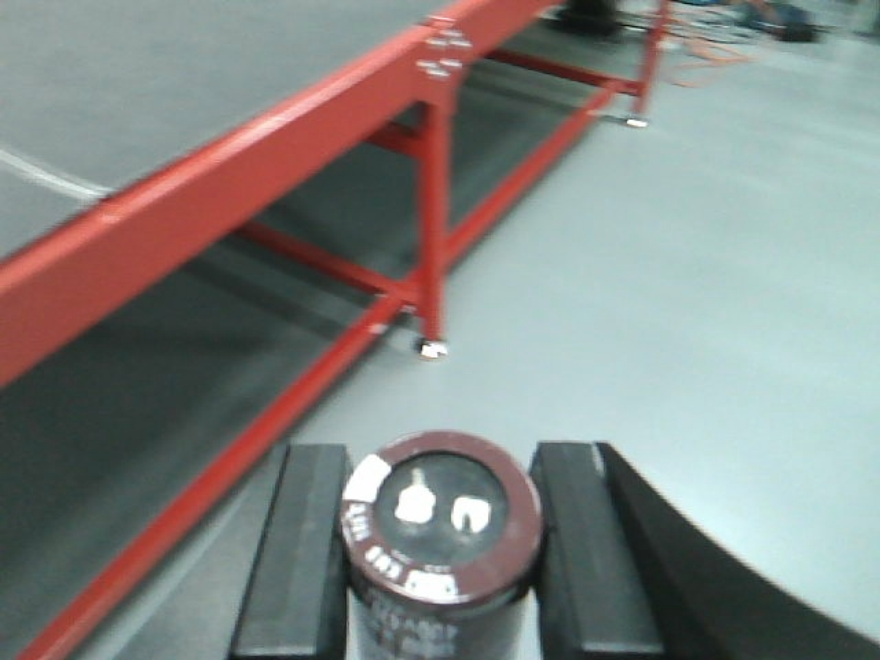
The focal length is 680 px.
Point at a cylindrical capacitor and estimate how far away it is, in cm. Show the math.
Pixel: (442, 512)
Edge pixels: (347, 545), (539, 545)
Apparent span = 539 - 347 = 192 px
Physical span ≈ 3.0 cm
Depth = focal length * physical span / apparent span = 680 * 3.0 / 192 = 10.6 cm
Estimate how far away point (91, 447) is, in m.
1.406
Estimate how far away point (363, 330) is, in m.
1.483
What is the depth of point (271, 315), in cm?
168.6
